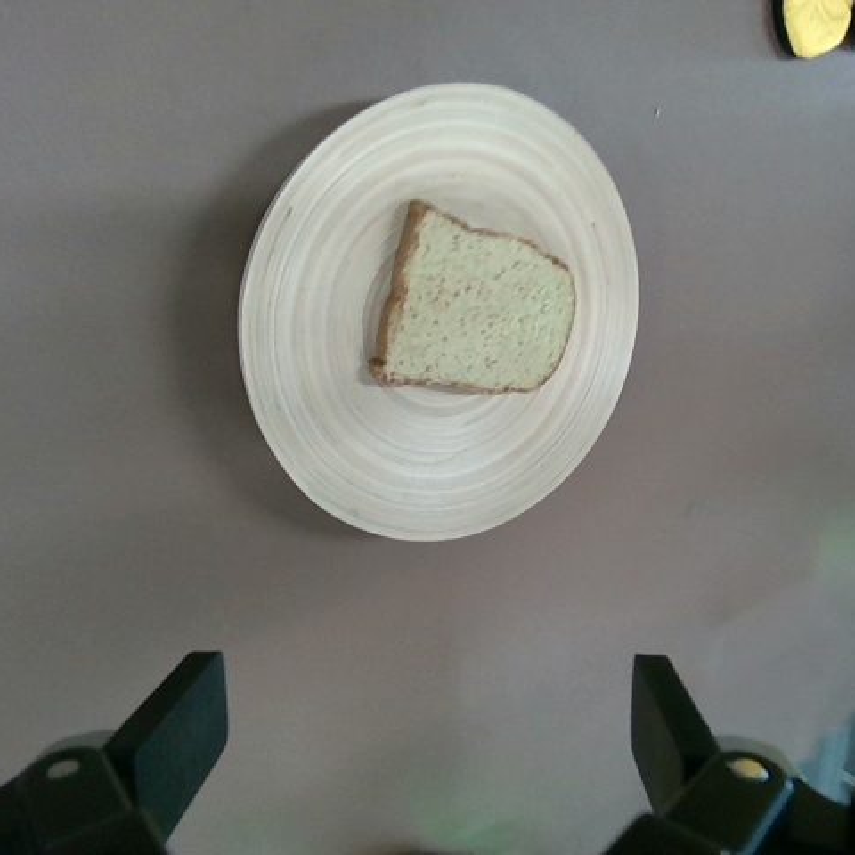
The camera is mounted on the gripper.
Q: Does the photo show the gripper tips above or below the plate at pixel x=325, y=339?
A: below
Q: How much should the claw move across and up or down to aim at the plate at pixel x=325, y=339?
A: 0.082 m to the left and 0.098 m up
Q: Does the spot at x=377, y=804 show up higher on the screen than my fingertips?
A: no
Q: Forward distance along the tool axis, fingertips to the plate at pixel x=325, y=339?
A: around 0.278 m
